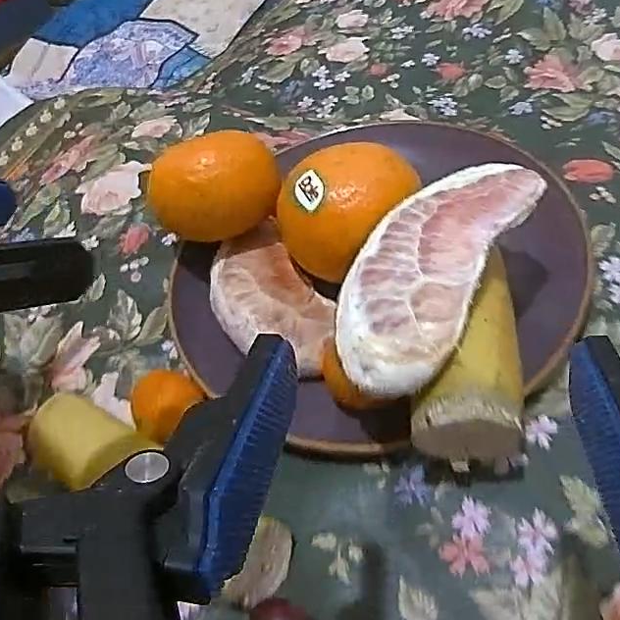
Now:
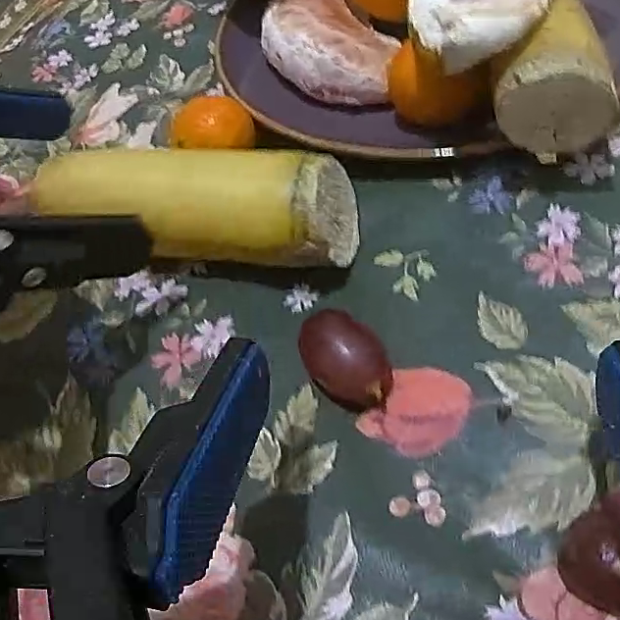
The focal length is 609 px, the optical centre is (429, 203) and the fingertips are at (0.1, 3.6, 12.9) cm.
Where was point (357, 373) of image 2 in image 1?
out of view
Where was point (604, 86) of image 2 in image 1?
[507, 423]
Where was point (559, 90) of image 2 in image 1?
[465, 429]
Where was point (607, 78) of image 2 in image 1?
[512, 412]
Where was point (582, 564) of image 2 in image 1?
out of view
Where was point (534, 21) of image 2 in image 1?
[445, 360]
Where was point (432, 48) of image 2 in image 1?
[353, 380]
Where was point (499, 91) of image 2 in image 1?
[414, 425]
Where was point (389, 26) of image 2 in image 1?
[328, 288]
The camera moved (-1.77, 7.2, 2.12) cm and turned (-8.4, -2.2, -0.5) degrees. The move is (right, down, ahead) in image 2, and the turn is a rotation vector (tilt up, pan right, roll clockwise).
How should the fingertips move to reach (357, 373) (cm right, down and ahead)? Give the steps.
In image 1: out of view, so can't triangulate
Estimated depth ≈ 14.2 cm
Right of the camera = (x - centre x) · depth / focal length = (357 - 429) · 14.2 / 609 = -1.7 cm
Down from the camera = (y - centre y) · depth / focal length = (373 - 203) · 14.2 / 609 = 4.0 cm
From the fingertips = (right, down, depth) - fingertips = (-1.7, 4.0, 14.2) - (0.1, 3.6, 12.9) = (-1.8, 0.4, 1.3) cm
Would closing now pinch that exact spot? maybe
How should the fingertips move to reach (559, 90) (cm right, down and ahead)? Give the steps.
In image 1: (465, 429)
Lens distortion: small
Without the rotation = (465, 429) rotated by (8.4, 2.2, 0.5) degrees = (485, 333)
Shift in y = 333 - 90 = 243 px
Pixels from centre = 333 - 203 = 130 px
Depth = (focal length · move down - pixels from centre · move ahead) / shift = (609 · 7.2 - 130 · 2.12) / 243 = (4384.8 - 275.6) / 243 = 4109.2 / 243 = 16.9 cm
Right of the camera = (x - centre x) · depth / focal length = (559 - 429) · 16.9 / 609 = 3.6 cm
Down from the camera = (y - centre y) · depth / focal length = (90 - 203) · 16.9 / 609 = -3.1 cm
From the fingertips = (right, down, depth) - fingertips = (3.6, -3.1, 16.9) - (0.1, 3.6, 12.9) = (3.5, -6.7, 4.0) cm
Would closing now pinch that exact spot? no
